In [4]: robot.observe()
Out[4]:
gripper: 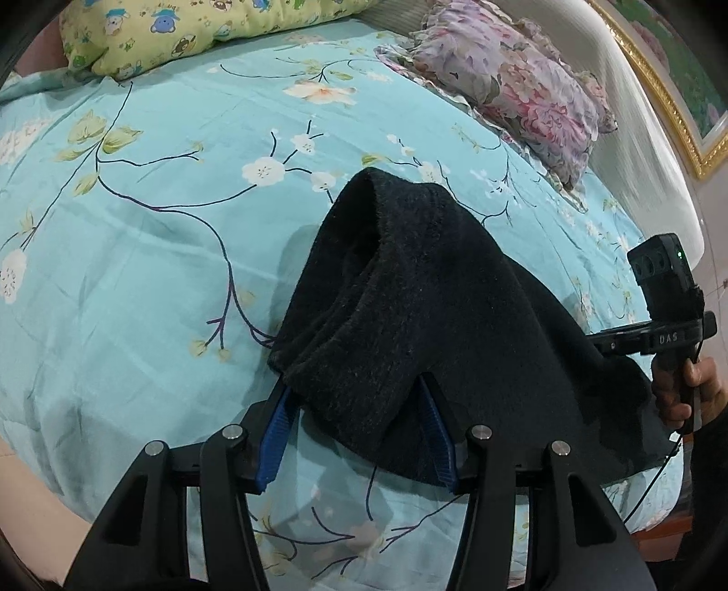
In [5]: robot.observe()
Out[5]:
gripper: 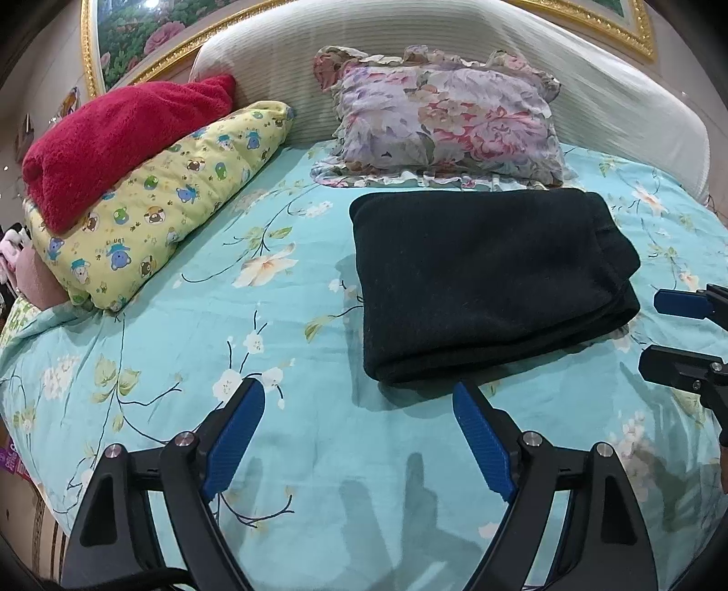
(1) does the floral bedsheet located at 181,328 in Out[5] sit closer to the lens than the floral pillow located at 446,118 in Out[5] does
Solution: yes
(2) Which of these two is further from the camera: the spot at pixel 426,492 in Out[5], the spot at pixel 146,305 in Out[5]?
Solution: the spot at pixel 146,305 in Out[5]
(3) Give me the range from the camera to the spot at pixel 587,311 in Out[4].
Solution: around 26.2 cm
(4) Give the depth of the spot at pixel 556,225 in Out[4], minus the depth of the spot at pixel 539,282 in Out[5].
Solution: 13.7 cm
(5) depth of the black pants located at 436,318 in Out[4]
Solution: around 12.3 cm
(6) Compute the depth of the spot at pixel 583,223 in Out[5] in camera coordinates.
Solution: around 17.4 cm
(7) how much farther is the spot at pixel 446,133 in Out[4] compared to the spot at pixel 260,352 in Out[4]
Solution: around 15.1 cm
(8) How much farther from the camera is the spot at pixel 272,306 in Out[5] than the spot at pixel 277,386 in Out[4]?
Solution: 14.5 cm
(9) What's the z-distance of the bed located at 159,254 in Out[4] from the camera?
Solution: around 11.1 cm
